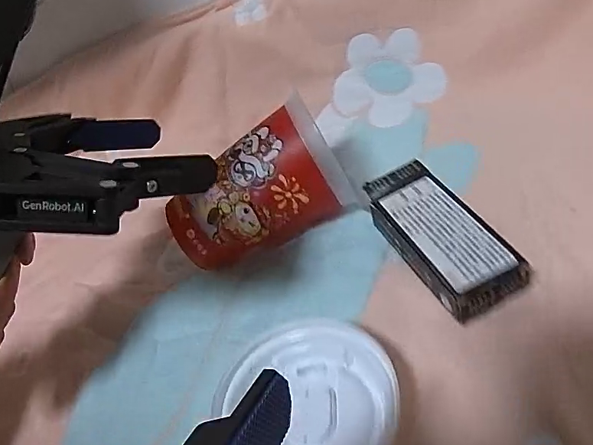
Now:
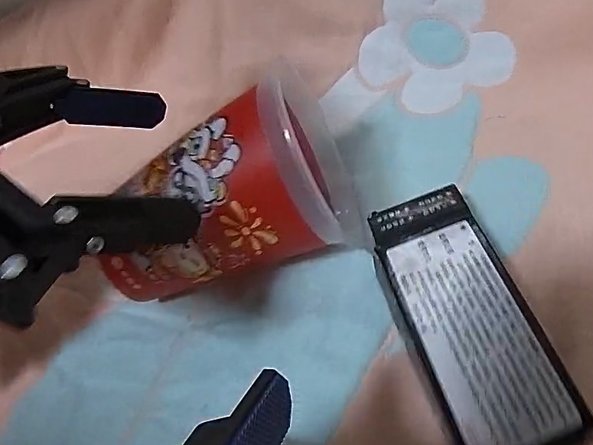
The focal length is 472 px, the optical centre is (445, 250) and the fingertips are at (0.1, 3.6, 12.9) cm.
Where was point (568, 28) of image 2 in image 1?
[480, 51]
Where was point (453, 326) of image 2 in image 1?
[428, 228]
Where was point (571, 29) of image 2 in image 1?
[482, 51]
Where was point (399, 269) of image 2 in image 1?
[389, 208]
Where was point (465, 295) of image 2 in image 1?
[433, 213]
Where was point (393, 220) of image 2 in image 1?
[380, 185]
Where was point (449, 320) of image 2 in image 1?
[426, 226]
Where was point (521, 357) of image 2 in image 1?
[474, 236]
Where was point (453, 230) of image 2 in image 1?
[420, 183]
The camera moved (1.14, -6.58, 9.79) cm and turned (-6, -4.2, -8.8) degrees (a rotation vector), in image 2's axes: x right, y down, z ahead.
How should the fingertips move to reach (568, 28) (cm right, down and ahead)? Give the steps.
Same point in image 1: (480, 51)
Lens distortion: too large to triangulate
Depth ≈ 25.3 cm
Right of the camera ≈ 7.3 cm
Down from the camera ≈ -13.2 cm
From the fingertips = (right, down, depth) - fingertips = (7.3, -13.2, 25.3) - (0.1, 3.6, 12.9) = (7.2, -16.8, 12.4) cm
If I closed now, would that point be between the fingertips? no
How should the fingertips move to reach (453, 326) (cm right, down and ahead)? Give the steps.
Same point in image 1: (428, 228)
Lens distortion: small
Without the rotation = (428, 228) rotated by (6, 4.2, 8.8) degrees = (470, 178)
Shift in y = 178 - 326 = -148 px
Pixels from centre = 178 - 250 = -72 px
Depth = (focal length * move down - pixels from centre * move ahead) / shift = (472 * (-6.58) - (-72) * 9.79) / (-148) = (-3105.76 - (-704.88)) / (-148) = -2400.88 / (-148) = 16.2 cm
Right of the camera = (x - centre x) * depth / focal length = (453 - 445) * 16.2 / 472 = 0.3 cm
Down from the camera = (y - centre y) * depth / focal length = (326 - 250) * 16.2 / 472 = 2.6 cm
From the fingertips = (right, down, depth) - fingertips = (0.3, 2.6, 16.2) - (0.1, 3.6, 12.9) = (0.2, -1.0, 3.3) cm
If I closed now, would that point be between the fingertips? no
